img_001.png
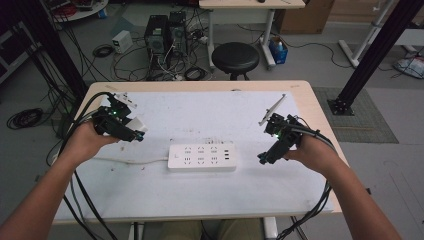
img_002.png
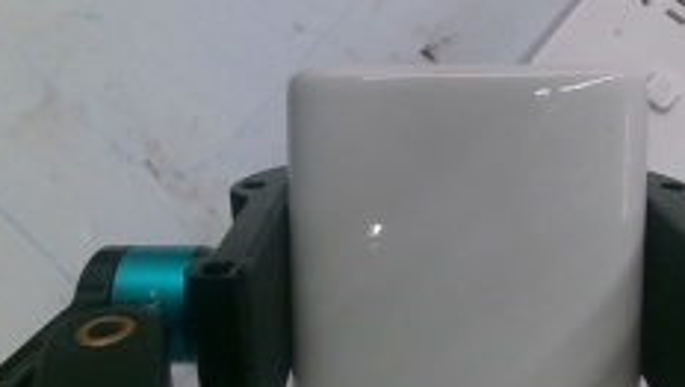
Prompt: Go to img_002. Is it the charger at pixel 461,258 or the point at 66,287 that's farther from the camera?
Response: The point at 66,287

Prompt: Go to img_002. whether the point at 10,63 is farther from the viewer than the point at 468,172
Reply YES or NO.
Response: YES

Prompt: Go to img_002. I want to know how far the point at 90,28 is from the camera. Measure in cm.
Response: Around 30.0 centimetres

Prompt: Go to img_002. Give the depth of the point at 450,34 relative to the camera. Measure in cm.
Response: Around 26.7 centimetres

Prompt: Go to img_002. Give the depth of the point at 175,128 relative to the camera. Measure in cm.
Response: Around 28.0 centimetres

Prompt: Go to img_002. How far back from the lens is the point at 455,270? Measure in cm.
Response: Around 8.6 centimetres

